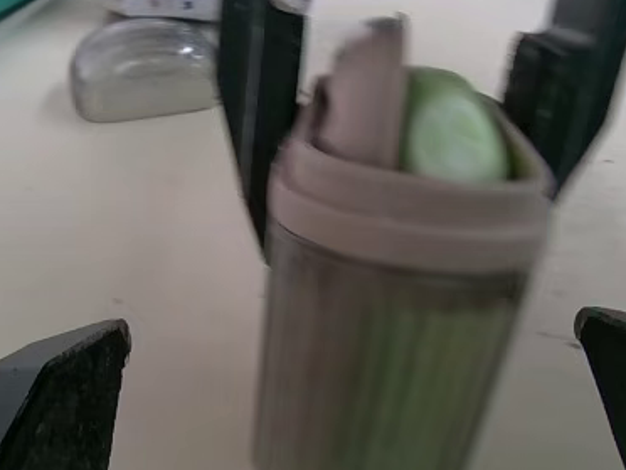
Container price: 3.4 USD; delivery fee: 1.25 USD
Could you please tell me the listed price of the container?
3.4 USD

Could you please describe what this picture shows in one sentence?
A blurry close-up shows a ribbed, see-through container with a brownish-grey rim and something green inside, between dark gripper parts above a pale surface, with a shiny rounded object in the background.

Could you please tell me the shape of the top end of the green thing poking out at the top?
Rounded, like a dome

Between the surface at [270, 442] and the point @ [458, 138], which is further from where the shot was taken?
The surface at [270, 442] is farther.

How far away from the viewer does the point @ [360, 76] sit?
The depth is 4.1 inches.

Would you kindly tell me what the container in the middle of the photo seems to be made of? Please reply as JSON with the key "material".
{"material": "plastic"}

